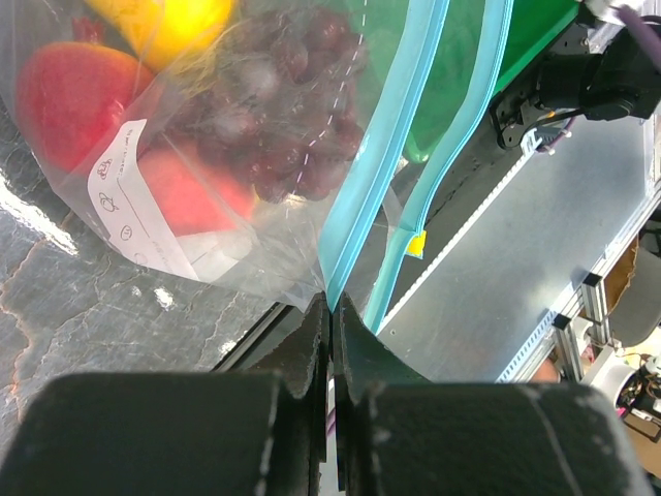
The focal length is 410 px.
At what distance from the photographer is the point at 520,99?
19.50 inches

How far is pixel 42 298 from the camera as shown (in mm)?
282

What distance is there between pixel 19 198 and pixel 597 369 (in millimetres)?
1070

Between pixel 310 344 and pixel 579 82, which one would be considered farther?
pixel 579 82

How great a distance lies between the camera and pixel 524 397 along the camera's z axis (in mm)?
33

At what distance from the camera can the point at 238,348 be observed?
389 mm

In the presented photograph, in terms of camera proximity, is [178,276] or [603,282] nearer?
[178,276]

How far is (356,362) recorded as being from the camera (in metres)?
0.085

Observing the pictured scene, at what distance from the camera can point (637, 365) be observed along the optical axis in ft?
3.121

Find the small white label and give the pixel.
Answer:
(139,197)

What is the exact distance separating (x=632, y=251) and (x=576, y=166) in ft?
2.561

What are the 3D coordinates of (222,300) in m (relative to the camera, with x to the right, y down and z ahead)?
(-0.102, 0.045, 0.363)

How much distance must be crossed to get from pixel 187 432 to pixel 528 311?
76.7 cm

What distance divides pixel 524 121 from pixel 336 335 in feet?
1.664

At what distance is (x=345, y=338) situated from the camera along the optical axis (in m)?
0.100

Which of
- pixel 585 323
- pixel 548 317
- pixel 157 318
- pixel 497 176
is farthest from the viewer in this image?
pixel 585 323

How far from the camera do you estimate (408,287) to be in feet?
1.645

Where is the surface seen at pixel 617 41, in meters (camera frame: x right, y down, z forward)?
(0.295, -0.219, 0.422)
